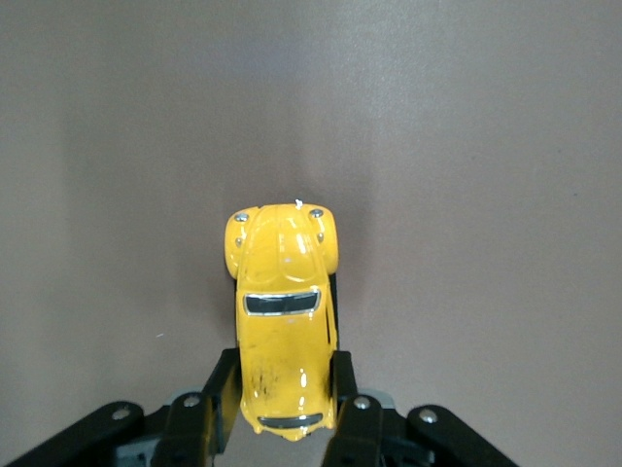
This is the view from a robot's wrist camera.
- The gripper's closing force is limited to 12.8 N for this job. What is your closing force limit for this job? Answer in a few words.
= 12.8 N
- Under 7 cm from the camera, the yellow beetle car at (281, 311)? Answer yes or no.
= no
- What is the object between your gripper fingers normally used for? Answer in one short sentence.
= It is a toy used for play or display.
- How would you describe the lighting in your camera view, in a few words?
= Somewhat dim, with soft shadows
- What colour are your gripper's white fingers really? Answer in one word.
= Black
